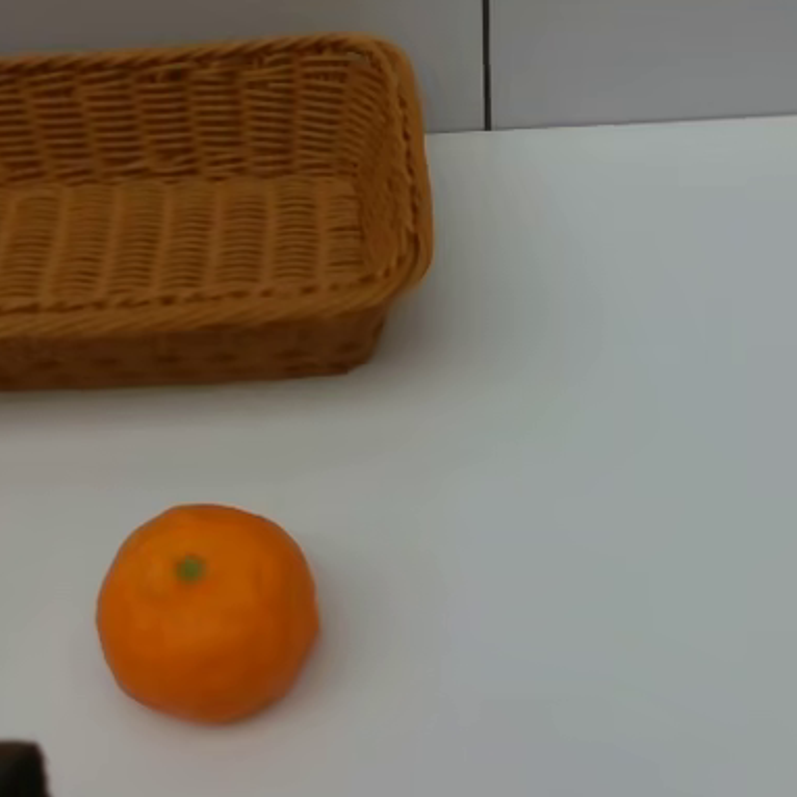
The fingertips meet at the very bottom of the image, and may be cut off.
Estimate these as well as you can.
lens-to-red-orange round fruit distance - 41 centimeters.
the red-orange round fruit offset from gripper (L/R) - Left 9 centimeters.
